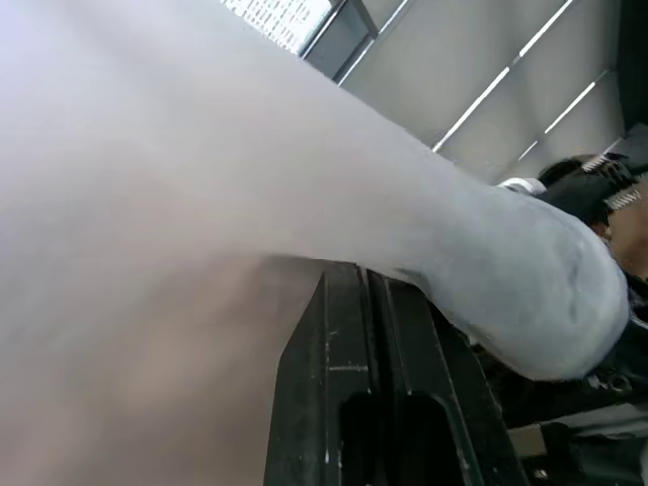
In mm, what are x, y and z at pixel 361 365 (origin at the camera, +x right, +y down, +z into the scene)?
(6, 18, 61)

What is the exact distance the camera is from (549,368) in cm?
9.0

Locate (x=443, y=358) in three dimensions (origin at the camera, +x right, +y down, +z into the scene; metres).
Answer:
(0.019, 0.018, 0.064)

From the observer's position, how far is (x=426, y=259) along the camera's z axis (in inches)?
2.79

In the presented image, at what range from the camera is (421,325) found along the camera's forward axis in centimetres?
6.7

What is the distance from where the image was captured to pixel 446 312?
73 millimetres

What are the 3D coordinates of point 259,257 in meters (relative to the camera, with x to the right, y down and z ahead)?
(-0.013, 0.002, 0.084)

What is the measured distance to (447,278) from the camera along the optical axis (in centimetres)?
7.1

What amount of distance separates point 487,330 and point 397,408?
0.030 m

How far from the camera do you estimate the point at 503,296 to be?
0.257 feet

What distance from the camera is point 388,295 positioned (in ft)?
0.230

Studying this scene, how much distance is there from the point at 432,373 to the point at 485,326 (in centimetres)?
2.2

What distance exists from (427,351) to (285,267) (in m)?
0.034

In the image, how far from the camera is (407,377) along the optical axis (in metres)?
0.059

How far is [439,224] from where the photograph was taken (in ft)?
0.234

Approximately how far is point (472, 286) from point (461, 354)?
0.013 m

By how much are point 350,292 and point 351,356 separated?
0.013m
